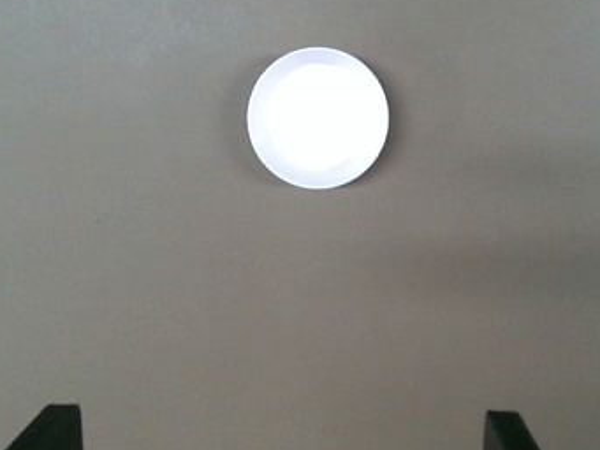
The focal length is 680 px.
Prompt: depth from camera for the spot at (x=597, y=246)
Response: Approximately 61.5cm.

Prompt: Distance between the spot at (x=502, y=435) and the spot at (x=407, y=188) please
Response: Approximately 48.8cm.

Prompt: distance from camera to the spot at (x=444, y=348)?
Response: Approximately 64.4cm.

Prompt: Which is more close to camera, the spot at (x=270, y=43) or the spot at (x=502, y=435)?
Response: The spot at (x=502, y=435).

Prompt: distance from camera to the spot at (x=155, y=123)?
Response: Approximately 62.1cm.

Prompt: Work out how far the spot at (x=53, y=285) is from the spot at (x=155, y=123).
Response: Approximately 18.5cm.

Prompt: What's the distance to the spot at (x=407, y=188) from the camera position?
Response: Approximately 61.7cm.

